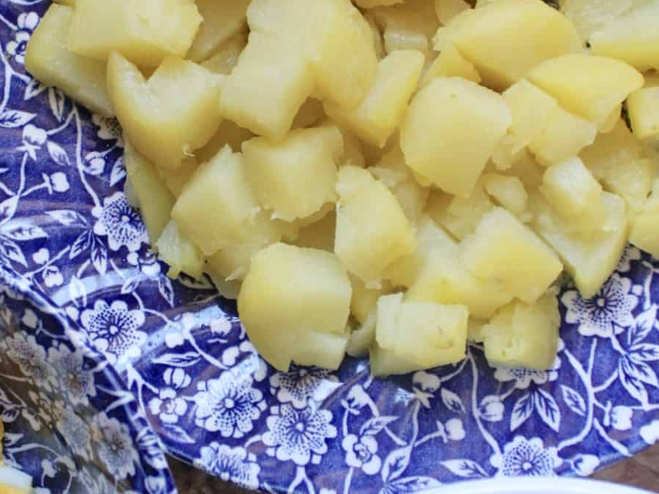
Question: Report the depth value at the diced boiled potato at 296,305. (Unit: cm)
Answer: ~44.9 centimeters

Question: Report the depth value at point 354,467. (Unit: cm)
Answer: ~45.0 centimeters

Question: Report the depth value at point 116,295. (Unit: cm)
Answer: ~47.5 centimeters

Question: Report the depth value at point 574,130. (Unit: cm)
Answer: ~44.6 centimeters

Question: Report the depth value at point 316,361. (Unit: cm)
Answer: ~45.8 centimeters

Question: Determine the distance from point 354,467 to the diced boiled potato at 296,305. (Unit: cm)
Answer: ~4.0 centimeters

